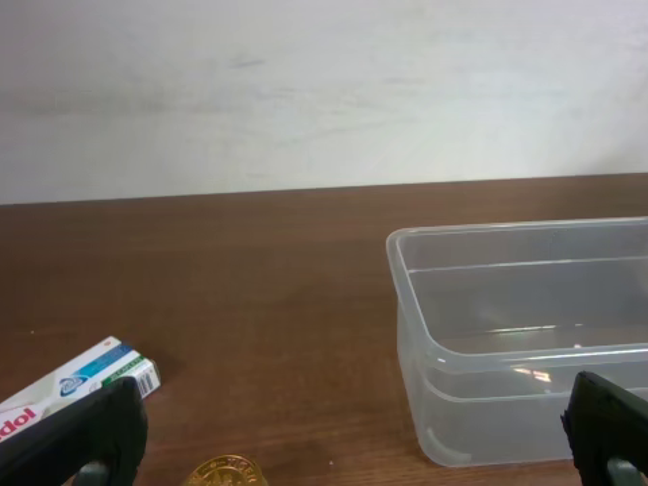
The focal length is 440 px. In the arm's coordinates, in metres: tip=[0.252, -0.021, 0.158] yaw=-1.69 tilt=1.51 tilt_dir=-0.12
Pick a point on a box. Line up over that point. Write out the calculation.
Box: pixel (111, 362)
Spot straight below the gripper: below the image
Gap right in the image: about -0.172 m
Gap up in the image: about 0.155 m
Image right, in the arm's axes = (cos(yaw), sin(yaw)) = (cos(-1.69), sin(-1.69)) = (-0.119, -0.993)
Image up, in the arm's axes = (-sin(yaw), cos(yaw)) = (0.993, -0.119)
Move = gap right * image right + gap up * image up = -0.172 * (-0.119, -0.993) + 0.155 * (0.993, -0.119) = (0.174, 0.152) m
Target = tip + move = (0.252, -0.021) + (0.174, 0.152) = (0.426, 0.131) m
Distance to move = sqrt(0.174^2 + 0.152^2) = 0.231 m
Already lined up (within 0.02 m)? 0.231 >= 0.02, so no
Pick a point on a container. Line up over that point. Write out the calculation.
Container: pixel (540, 301)
Spot straight below the gripper: below the image
Gap right in the image: about 0.143 m
Gap up in the image: about 0.215 m
Image right, in the arm's axes = (cos(yaw), sin(yaw)) = (cos(-1.69), sin(-1.69)) = (-0.119, -0.993)
Image up, in the arm's axes = (-sin(yaw), cos(yaw)) = (0.993, -0.119)
Move = gap right * image right + gap up * image up = 0.143 * (-0.119, -0.993) + 0.215 * (0.993, -0.119) = (0.196, -0.168) m
Target = tip + move = (0.252, -0.021) + (0.196, -0.168) = (0.448, -0.189) m
Distance to move = sqrt(0.196^2 + (-0.168)^2) = 0.258 m
Already lined up (within 0.02 m)? 0.258 >= 0.02, so no
